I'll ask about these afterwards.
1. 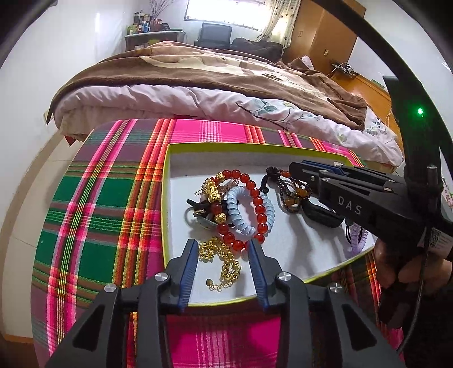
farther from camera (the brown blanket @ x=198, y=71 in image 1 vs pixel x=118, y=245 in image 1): The brown blanket @ x=198, y=71 in image 1
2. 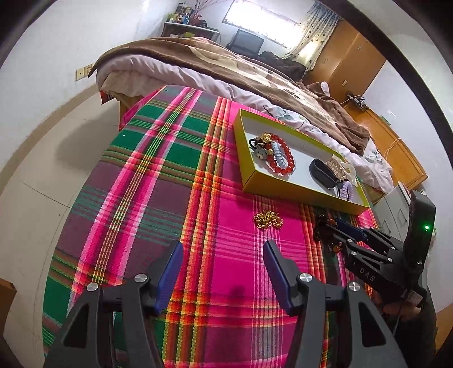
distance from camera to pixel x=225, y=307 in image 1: 5 inches
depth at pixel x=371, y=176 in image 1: 5 inches
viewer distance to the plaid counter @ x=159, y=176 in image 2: 7 inches
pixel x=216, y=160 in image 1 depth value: 8 inches
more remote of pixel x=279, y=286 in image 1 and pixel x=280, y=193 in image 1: Pixel x=280, y=193 in image 1
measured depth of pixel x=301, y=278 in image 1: 6 inches
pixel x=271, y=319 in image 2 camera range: 5 inches
